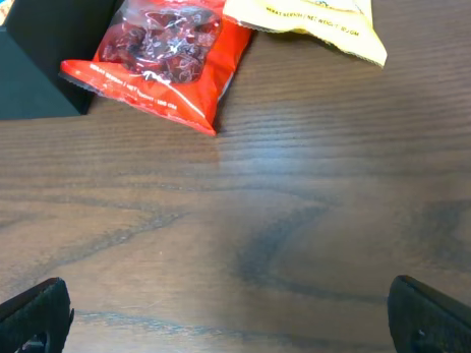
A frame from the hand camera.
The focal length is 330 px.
Which way is the yellow bag at (336, 19) from the gripper, left or right?

right

if the hand moves 10 in straight ahead, does it still fall short of the yellow bag at (336, 19)

no

